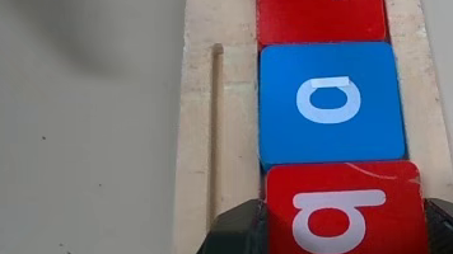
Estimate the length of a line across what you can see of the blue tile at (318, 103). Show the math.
Real span ≈ 3.1 cm
Edge pixels: (259, 108), (399, 98)
Span in pixels = √((399 - 259)² + (108 - 98)²) = 140 px
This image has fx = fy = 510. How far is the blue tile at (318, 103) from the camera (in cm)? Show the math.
Distance from the camera = focal length × real span / span in pixels = 510 × 3.1 / 140 = 11.3 cm
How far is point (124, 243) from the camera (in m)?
0.108
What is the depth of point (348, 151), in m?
0.106
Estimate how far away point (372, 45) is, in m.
0.117
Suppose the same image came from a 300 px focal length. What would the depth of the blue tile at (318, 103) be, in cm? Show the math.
Distance from the camera = focal length × real span / span in pixels = 300 × 3.1 / 140 = 6.6 cm
